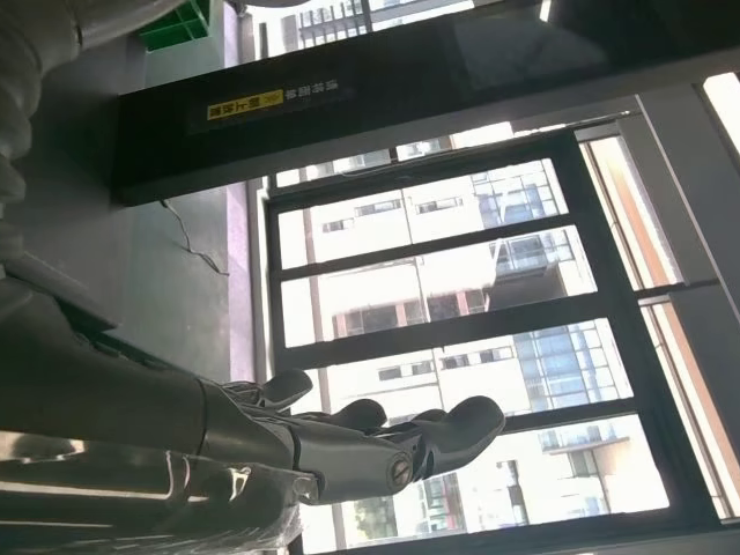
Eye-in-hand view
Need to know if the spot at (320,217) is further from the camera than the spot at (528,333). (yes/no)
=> Yes.
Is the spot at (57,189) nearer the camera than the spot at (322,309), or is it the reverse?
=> The spot at (57,189).
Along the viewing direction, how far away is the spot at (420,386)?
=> About 9 feet.
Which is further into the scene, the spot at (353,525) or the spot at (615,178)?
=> The spot at (615,178).
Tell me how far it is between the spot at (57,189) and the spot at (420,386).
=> About 8 feet.
